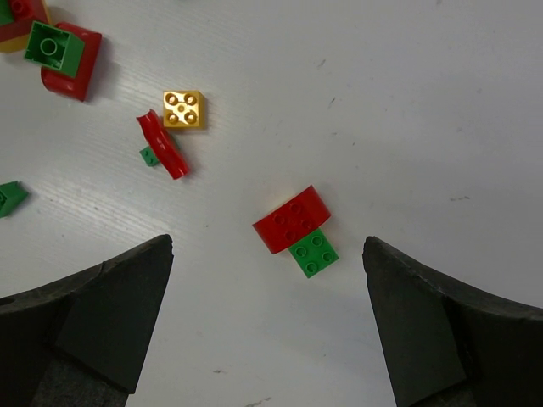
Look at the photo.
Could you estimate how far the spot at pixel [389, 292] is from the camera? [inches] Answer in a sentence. The depth is 4.5 inches.
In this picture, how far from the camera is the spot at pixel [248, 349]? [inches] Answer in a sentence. That's 12.6 inches.
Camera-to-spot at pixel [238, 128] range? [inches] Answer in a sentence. It's about 12.1 inches away.
